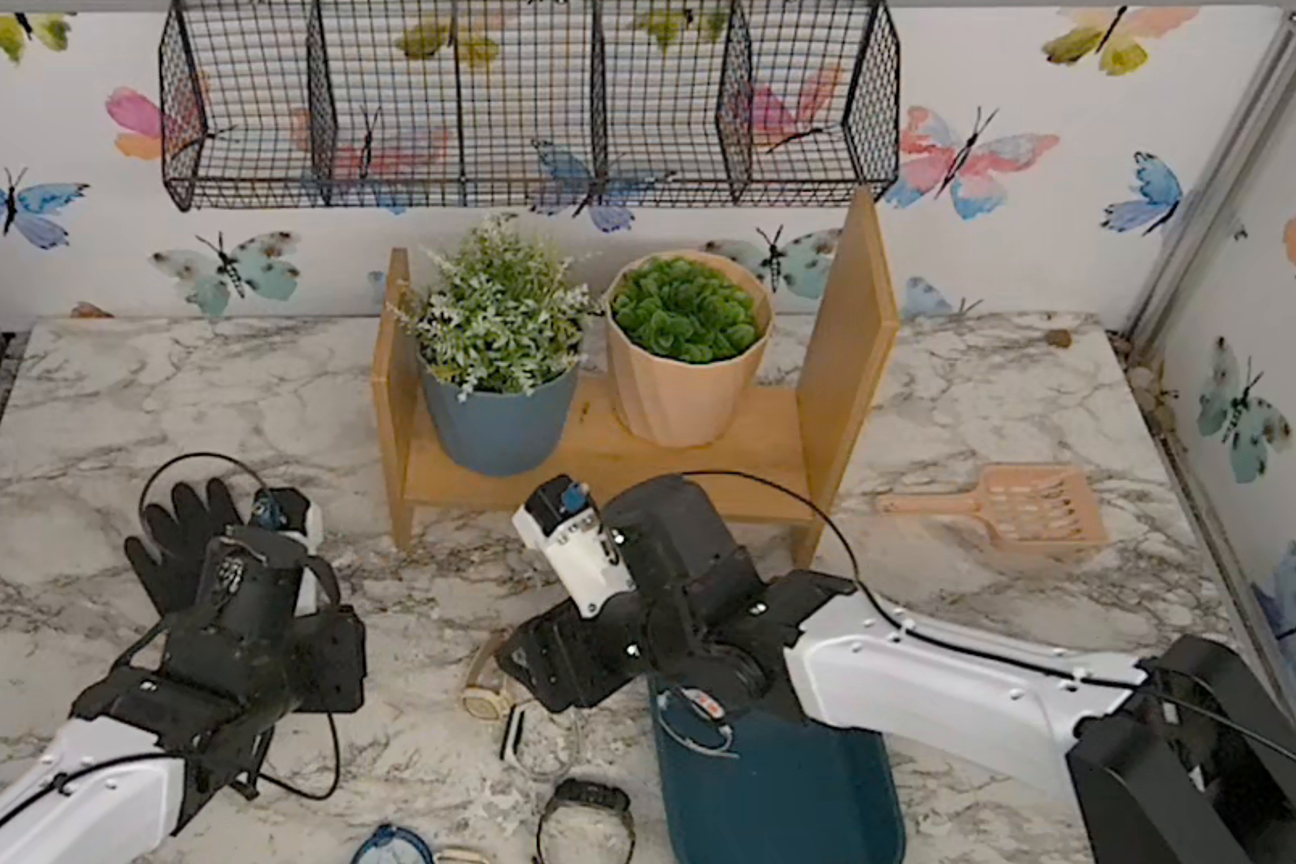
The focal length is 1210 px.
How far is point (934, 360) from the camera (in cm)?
121.6
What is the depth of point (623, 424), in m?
1.052
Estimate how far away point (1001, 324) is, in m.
1.243
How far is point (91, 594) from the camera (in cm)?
104.3
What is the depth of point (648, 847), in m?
0.902
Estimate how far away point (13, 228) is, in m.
1.165
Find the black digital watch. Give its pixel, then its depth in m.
(592, 790), 0.874 m
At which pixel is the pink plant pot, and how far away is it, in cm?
(687, 331), 97.7 cm
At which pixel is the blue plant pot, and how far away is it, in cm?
(506, 434), 104.4 cm
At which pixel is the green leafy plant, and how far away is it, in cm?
(495, 318), 90.6 cm
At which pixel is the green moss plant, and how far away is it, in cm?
(681, 308), 98.1 cm
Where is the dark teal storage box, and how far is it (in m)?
(824, 827), 0.897 m
